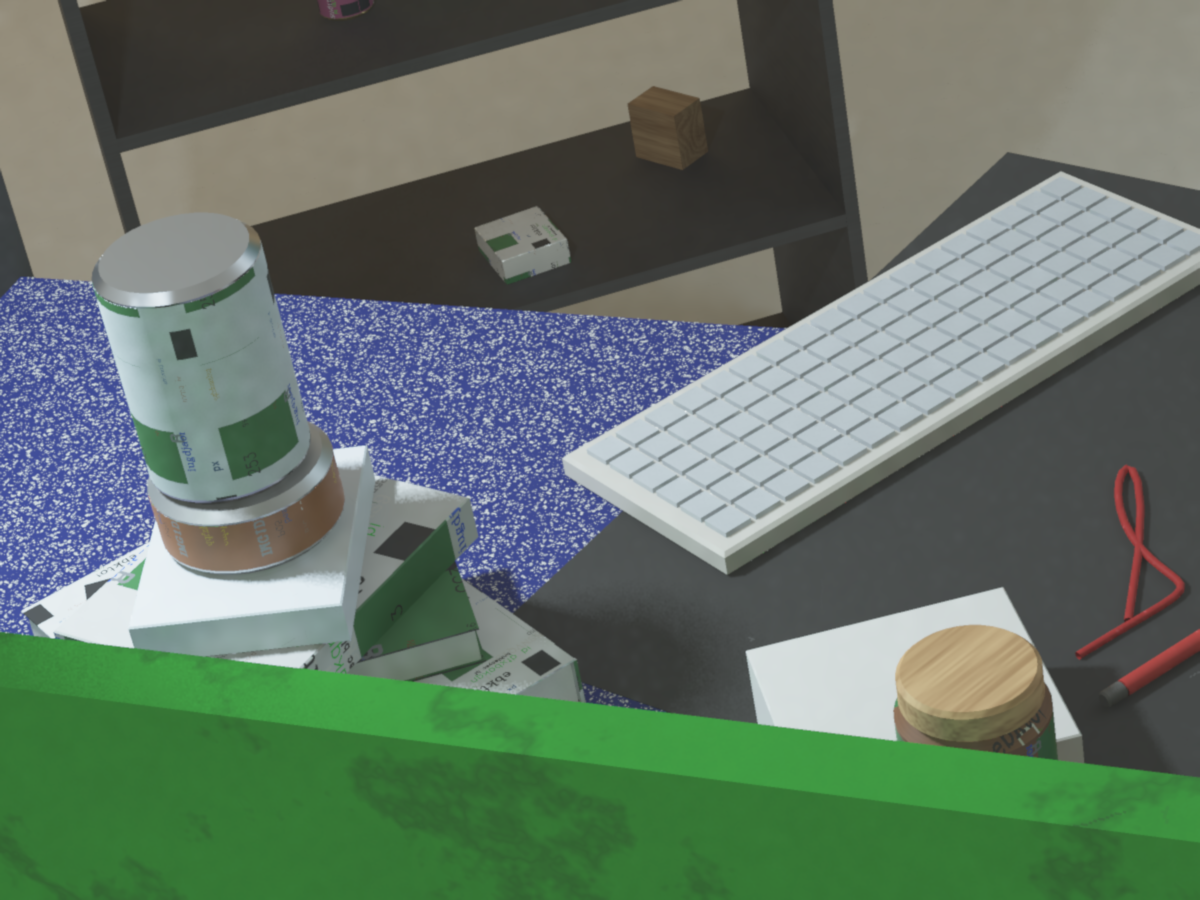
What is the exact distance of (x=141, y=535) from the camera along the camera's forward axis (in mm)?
1534

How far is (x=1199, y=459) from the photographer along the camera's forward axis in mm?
1442

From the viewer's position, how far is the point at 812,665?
4.210ft

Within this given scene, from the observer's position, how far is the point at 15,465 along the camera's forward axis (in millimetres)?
1609

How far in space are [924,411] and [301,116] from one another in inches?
101.68

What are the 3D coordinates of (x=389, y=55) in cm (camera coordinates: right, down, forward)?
(-19.4, -36.4, 273.4)

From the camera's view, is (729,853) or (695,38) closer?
(729,853)

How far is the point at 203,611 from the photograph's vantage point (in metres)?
1.298

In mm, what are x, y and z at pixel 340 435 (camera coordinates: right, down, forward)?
(-139, -8, 1582)

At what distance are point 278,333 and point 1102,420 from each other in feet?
1.442

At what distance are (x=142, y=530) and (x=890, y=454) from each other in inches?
15.38

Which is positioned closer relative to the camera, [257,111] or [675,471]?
[675,471]

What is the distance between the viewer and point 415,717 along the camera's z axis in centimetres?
69.6

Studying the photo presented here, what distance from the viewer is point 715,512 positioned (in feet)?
4.735

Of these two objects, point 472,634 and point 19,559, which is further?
point 19,559

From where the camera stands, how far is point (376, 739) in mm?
693

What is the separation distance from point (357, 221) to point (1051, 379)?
1.647 m

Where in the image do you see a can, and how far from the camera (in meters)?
(202, 357), 1.256 meters
